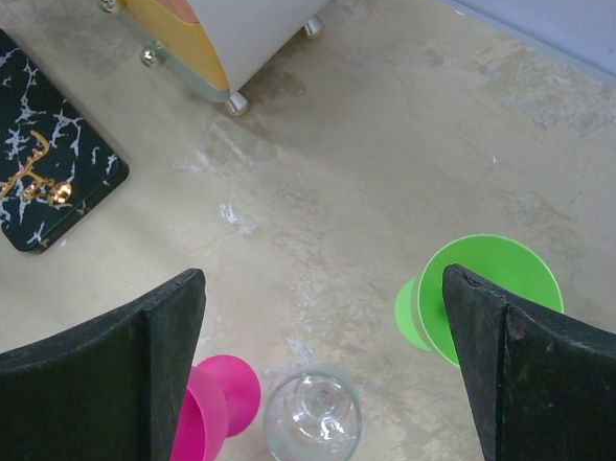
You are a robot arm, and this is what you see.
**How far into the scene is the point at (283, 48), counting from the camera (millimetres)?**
about 479 millimetres

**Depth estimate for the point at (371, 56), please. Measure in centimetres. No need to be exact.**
about 47 centimetres

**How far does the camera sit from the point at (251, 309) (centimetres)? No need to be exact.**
about 41 centimetres

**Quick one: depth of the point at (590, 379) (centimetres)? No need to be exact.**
about 6 centimetres

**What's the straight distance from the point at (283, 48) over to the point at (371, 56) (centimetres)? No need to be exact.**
about 10 centimetres

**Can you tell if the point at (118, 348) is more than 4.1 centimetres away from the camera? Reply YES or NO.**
YES

